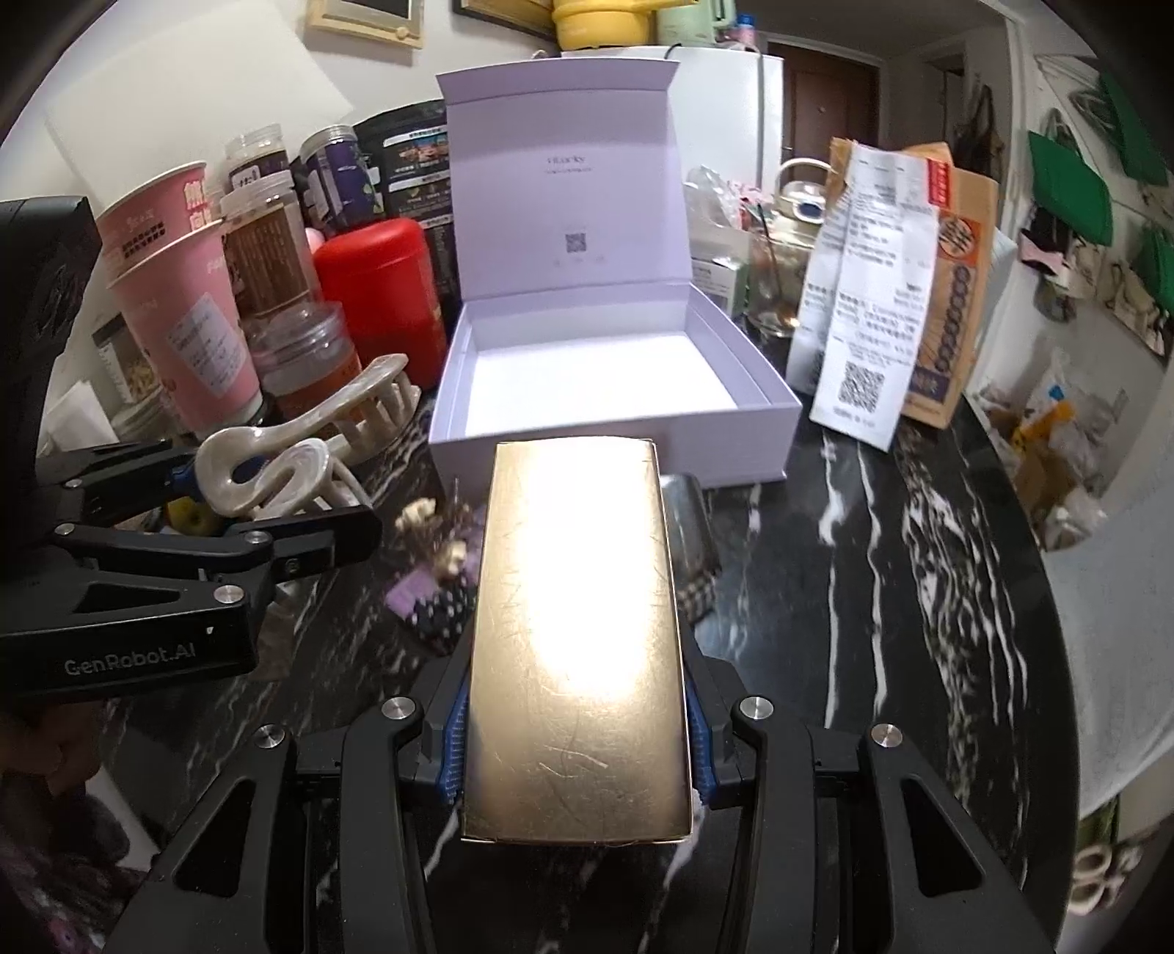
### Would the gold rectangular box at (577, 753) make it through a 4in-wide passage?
yep

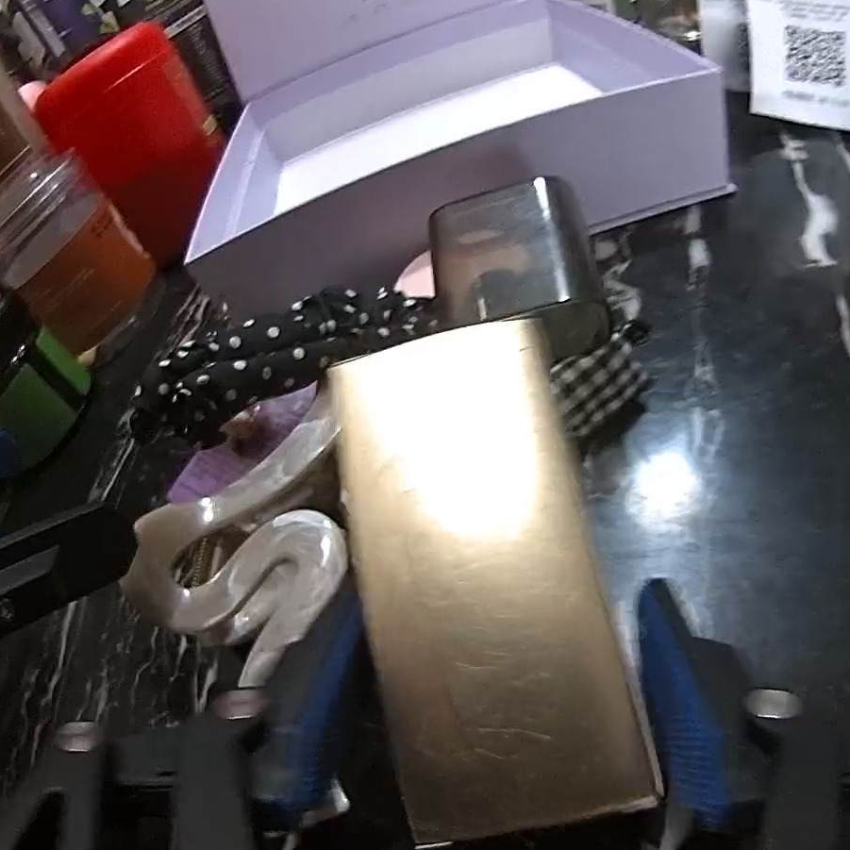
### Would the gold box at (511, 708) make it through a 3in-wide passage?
yep

